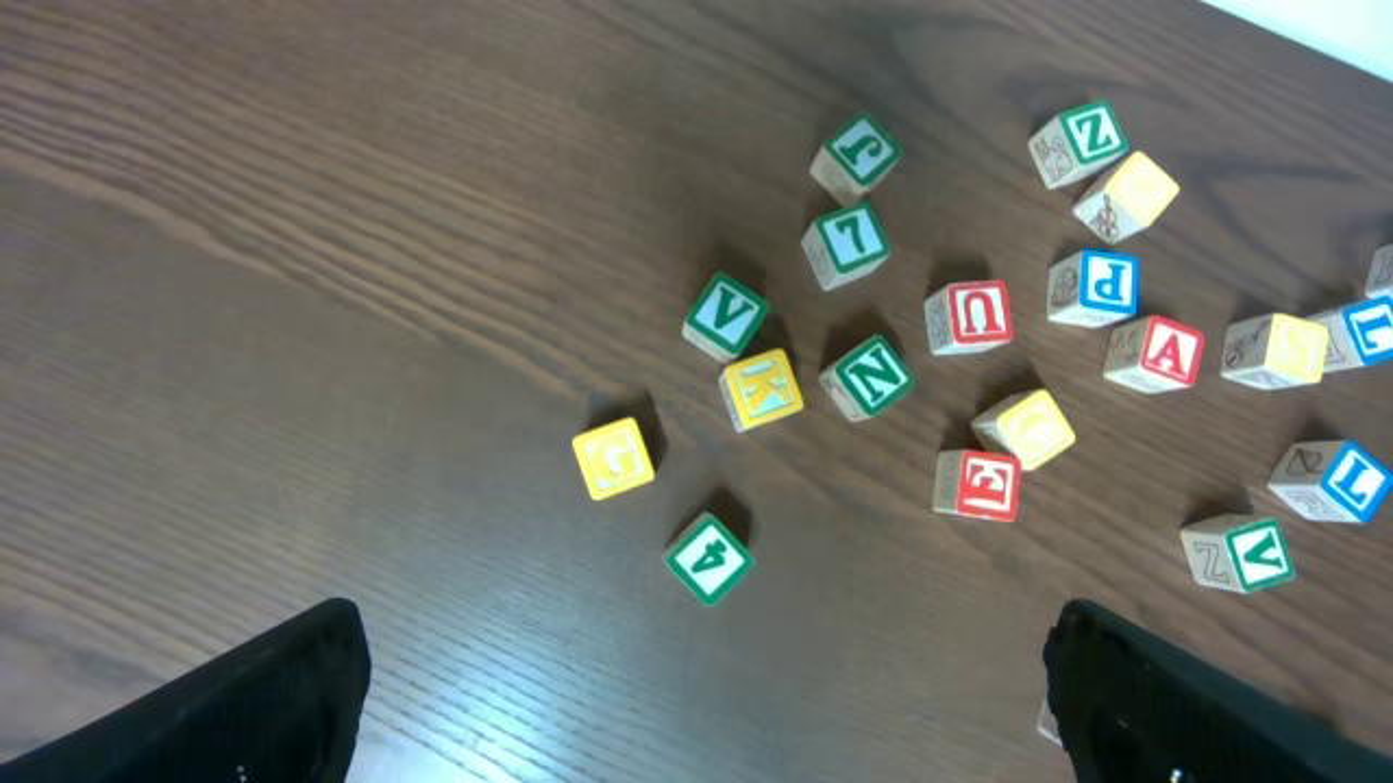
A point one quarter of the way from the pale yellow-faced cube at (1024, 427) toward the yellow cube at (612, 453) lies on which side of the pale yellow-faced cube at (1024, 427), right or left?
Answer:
left
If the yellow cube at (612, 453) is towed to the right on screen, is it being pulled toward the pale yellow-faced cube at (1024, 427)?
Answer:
yes
